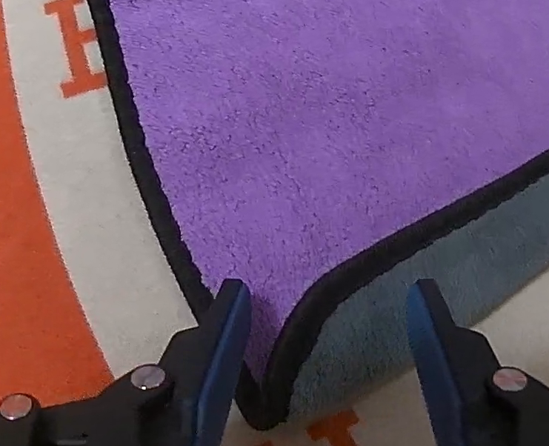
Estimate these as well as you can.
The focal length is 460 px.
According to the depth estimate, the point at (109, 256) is 5.4in from the camera.
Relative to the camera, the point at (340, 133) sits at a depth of 6.0in.
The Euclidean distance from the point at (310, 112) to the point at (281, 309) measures 2.6in.
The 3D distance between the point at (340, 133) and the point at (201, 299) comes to 2.8in.
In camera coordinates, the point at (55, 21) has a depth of 5.8in.
